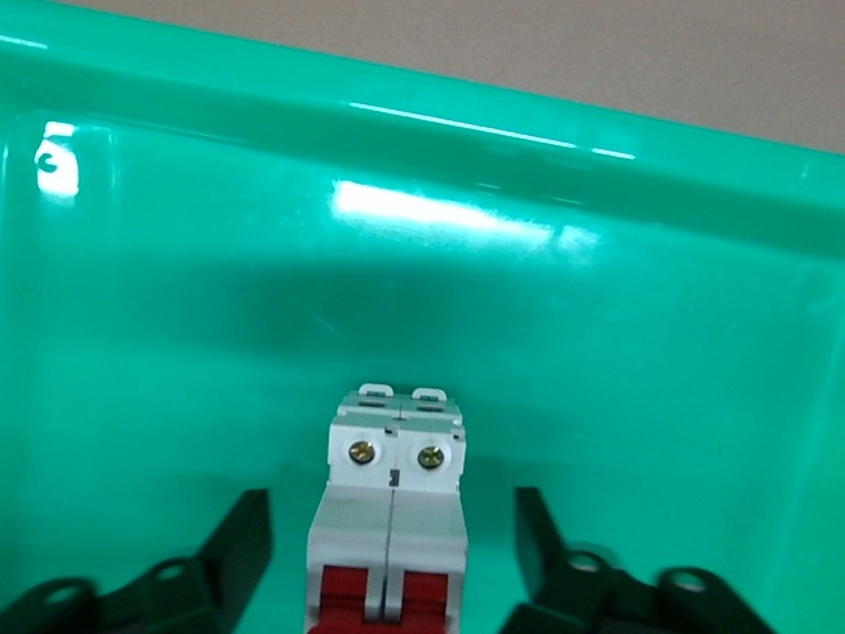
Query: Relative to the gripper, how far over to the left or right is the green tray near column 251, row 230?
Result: Best guess: 0.05 m left.
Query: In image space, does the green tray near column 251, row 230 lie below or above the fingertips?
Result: The green tray near column 251, row 230 appears above the fingertips in the image.
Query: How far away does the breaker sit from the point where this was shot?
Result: Approximately 0.12 m.
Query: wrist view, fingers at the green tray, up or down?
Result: Looks like up.
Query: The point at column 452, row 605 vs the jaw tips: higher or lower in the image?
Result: The point at column 452, row 605 is lower in the image.
